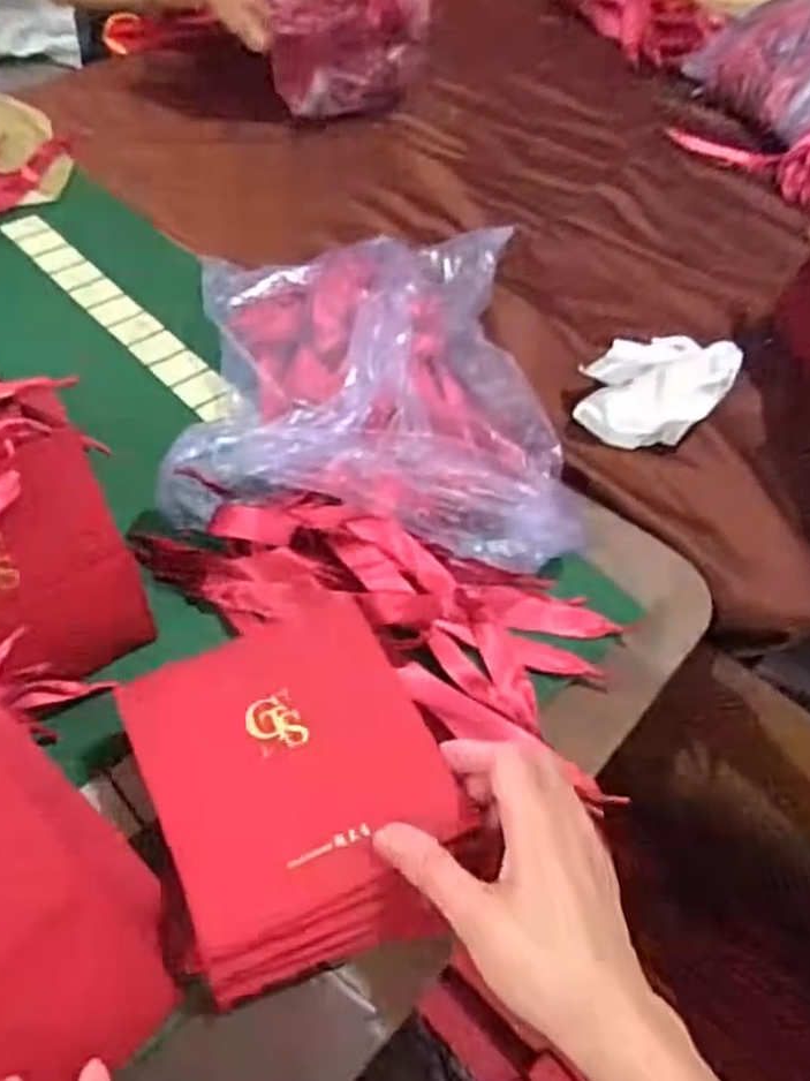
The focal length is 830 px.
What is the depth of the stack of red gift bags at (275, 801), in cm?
42.1
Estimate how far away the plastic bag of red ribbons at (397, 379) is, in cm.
59.6
